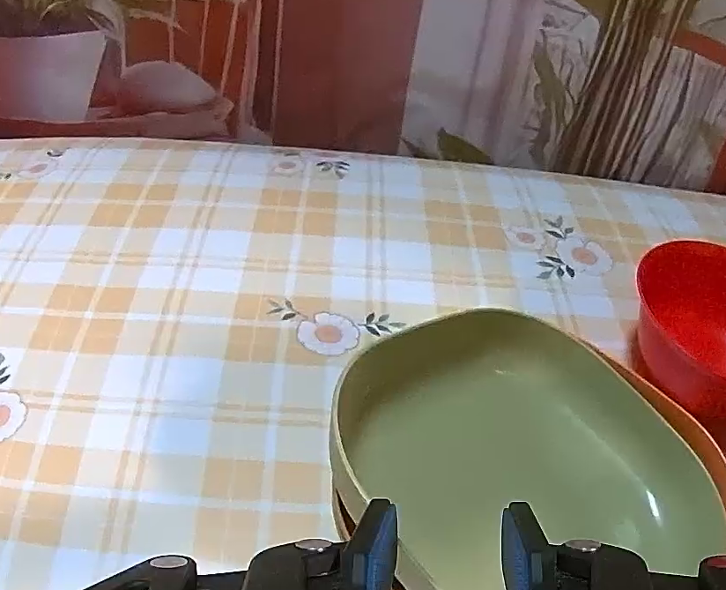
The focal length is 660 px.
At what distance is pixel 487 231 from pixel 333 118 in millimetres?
217

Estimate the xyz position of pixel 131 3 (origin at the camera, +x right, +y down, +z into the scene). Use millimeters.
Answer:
(-199, -246, 494)

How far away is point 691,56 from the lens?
0.492 m

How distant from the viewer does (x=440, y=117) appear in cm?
56.5

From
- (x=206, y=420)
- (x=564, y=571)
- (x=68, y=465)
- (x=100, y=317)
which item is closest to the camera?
(x=564, y=571)

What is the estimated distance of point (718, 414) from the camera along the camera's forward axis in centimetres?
29.6

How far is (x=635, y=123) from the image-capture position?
54.5 cm

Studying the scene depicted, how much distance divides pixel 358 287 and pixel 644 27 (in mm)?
344

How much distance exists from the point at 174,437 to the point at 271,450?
0.045 m

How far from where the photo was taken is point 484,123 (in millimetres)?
565

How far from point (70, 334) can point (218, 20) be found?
31.2 cm

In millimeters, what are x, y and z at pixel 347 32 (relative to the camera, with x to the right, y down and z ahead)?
(-17, -219, 519)

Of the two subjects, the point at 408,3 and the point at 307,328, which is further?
the point at 408,3

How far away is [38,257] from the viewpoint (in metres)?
0.368

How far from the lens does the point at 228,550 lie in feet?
0.799

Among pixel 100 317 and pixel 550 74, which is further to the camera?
pixel 550 74

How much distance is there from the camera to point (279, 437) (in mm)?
287

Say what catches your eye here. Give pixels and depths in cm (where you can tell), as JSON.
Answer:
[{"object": "red bowls", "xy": [714, 329], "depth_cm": 35.2}, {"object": "green plate", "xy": [521, 452]}, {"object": "checked tablecloth", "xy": [124, 329], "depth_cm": 33.0}]
